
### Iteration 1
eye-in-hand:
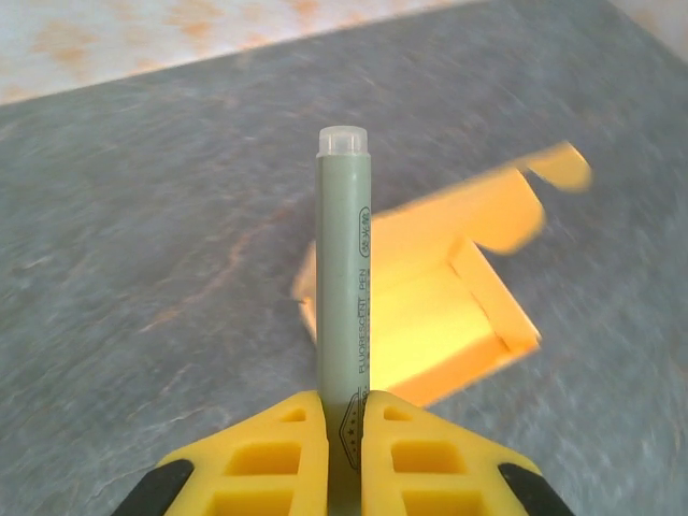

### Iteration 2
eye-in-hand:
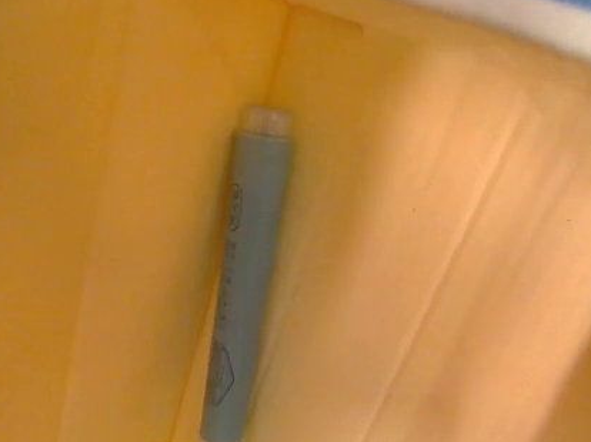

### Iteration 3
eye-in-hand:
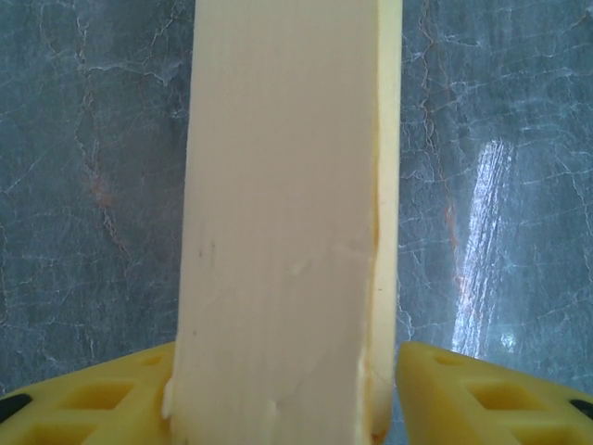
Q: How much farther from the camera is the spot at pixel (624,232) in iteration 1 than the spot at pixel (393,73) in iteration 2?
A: 314 mm.
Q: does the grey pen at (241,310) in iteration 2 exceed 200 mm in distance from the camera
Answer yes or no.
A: No.
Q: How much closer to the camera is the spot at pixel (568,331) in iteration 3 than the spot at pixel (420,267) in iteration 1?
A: 206 mm.
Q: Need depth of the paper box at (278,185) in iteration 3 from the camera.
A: 67 mm.
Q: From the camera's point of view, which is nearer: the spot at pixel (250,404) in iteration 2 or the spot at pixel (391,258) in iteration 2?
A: The spot at pixel (391,258) in iteration 2.
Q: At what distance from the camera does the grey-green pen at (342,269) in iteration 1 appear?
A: 91 mm.
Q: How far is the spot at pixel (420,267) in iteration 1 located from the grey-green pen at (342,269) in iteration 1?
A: 295 mm.
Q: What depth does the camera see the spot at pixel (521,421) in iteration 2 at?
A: 109 mm.
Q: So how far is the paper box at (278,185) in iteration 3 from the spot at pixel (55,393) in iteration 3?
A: 55 mm.
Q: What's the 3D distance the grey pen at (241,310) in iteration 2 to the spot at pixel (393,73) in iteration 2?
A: 58 mm.
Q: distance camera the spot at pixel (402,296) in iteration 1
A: 372 mm.
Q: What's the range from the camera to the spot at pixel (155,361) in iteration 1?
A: 332 mm.
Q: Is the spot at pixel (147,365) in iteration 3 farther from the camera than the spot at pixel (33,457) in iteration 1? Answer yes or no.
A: No.
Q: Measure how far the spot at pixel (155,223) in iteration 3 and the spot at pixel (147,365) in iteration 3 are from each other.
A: 107 mm.
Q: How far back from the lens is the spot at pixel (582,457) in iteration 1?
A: 316 mm.
